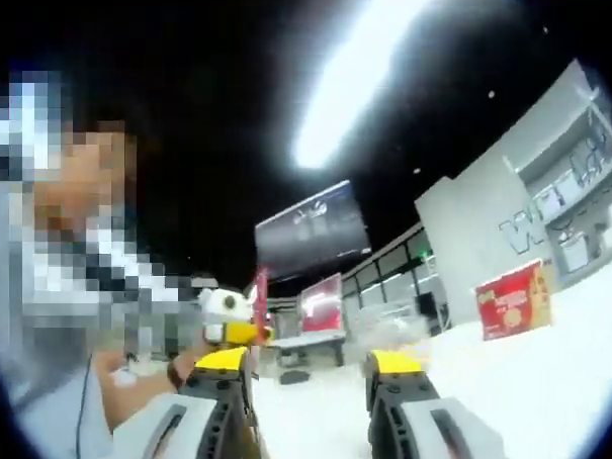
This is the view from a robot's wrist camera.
Operator: How much depth separates the spot at pixel (260, 412) from the spot at pixel (438, 104) in m?
Robot: 1.4 m.
Operator: Are the camera and the spot at pixel (336, 227) separated by more than 0.4 m?
Robot: Yes.
Operator: For this image, is the camera closer to the spot at pixel (353, 116) or not, when compared with the spot at pixel (323, 170)?
Robot: Yes.
Operator: depth check: the spot at pixel (154, 103) beyond the spot at pixel (440, 220)?
Robot: No.
